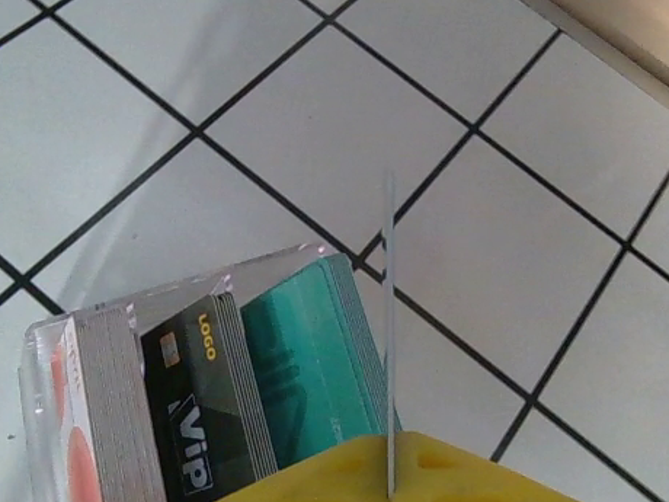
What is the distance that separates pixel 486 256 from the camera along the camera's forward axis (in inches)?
10.80

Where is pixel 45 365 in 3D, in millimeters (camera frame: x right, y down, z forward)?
(-103, 41, 212)

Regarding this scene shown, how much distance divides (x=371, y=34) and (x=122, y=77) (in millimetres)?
131

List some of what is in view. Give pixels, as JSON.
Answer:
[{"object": "clear box", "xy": [48, 380]}]

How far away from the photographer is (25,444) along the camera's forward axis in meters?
0.222

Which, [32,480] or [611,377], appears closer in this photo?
[32,480]

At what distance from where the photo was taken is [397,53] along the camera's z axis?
31.3 centimetres

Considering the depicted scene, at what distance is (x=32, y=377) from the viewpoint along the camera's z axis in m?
0.231

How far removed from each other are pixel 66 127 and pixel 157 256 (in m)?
0.078

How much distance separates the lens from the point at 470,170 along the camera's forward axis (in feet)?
0.955

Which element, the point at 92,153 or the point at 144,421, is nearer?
the point at 144,421

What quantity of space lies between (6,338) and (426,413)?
173mm

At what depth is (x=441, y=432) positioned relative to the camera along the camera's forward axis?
9.49 inches

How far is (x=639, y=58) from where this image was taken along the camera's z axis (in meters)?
0.337

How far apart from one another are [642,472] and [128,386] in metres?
0.217

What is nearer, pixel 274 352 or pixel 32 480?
pixel 274 352

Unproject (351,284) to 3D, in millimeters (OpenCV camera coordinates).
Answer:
(6, 11, 185)

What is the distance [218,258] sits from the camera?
258mm
